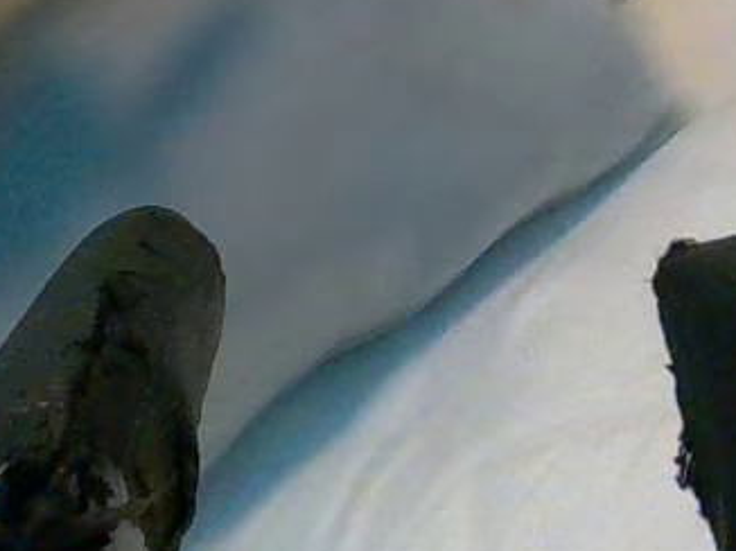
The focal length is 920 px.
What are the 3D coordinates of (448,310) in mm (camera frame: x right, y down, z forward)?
(37, 15, 425)

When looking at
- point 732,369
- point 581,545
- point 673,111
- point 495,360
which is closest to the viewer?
point 732,369

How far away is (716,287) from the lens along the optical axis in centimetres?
8.9

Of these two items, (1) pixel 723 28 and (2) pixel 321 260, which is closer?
(2) pixel 321 260

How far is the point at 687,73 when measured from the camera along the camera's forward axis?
0.517 metres

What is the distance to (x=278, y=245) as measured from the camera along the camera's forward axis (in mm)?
354

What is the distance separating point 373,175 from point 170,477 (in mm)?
300

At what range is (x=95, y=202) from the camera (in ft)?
1.045

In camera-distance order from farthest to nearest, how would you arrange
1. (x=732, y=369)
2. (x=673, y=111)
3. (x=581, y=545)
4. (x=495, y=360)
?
(x=673, y=111) → (x=495, y=360) → (x=581, y=545) → (x=732, y=369)

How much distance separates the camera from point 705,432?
0.090 meters

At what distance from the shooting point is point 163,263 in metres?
0.090

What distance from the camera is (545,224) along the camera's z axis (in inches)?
17.68

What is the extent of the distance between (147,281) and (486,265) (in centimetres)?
36.2

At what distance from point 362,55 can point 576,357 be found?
0.494 feet

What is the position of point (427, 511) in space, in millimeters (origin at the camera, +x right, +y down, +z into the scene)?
(22, 86, 346)

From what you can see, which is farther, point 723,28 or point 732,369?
point 723,28

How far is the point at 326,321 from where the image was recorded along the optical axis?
396mm

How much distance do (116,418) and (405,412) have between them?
321 mm

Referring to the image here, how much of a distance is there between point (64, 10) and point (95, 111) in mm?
41

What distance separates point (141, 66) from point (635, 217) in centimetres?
24.1

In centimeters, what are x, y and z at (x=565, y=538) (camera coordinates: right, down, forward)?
(6.7, 8.8, 31.8)

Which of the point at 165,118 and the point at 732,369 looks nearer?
the point at 732,369

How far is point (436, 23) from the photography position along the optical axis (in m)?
0.381
